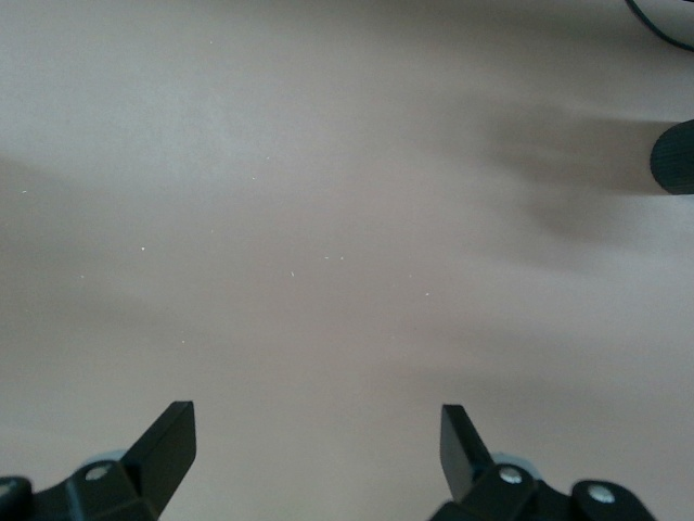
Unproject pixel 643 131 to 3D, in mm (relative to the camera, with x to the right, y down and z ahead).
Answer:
(395, -175, 559)

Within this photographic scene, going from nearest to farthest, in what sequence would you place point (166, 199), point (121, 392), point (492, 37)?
1. point (492, 37)
2. point (166, 199)
3. point (121, 392)

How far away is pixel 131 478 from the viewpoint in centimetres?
11.3

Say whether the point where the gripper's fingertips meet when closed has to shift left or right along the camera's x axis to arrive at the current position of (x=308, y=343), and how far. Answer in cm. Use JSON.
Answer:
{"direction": "left", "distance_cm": 4.9}

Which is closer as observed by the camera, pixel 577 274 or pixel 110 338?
pixel 577 274

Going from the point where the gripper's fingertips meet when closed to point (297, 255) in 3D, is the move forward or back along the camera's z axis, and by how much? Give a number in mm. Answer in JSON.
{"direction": "forward", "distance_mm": 435}

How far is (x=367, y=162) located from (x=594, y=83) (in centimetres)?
32.0

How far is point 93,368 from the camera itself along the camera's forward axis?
2.079ft

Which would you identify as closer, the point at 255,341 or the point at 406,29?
the point at 406,29

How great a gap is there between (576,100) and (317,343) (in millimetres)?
489

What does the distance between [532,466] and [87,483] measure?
67.0 cm

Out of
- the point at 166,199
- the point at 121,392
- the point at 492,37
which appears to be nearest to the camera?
the point at 492,37

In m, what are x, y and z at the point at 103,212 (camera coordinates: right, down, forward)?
(-0.357, -0.072, 0.603)

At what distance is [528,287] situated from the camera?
1.940 feet

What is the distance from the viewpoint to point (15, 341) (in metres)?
0.633

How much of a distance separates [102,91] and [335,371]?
0.517m

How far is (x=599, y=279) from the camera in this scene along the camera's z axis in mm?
586

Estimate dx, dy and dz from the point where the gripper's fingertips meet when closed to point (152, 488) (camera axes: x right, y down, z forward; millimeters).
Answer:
(-45, 5, -46)

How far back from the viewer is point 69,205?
1.982 feet

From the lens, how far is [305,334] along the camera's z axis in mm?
613

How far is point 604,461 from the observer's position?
61.8 cm

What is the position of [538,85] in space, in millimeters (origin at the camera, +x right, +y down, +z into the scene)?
(253, -237, 558)

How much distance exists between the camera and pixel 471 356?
1.992 ft

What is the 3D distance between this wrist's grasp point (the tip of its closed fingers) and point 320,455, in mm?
528

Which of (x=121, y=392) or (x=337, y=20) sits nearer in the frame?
(x=337, y=20)

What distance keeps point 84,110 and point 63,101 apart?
3.1cm

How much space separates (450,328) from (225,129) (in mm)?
424
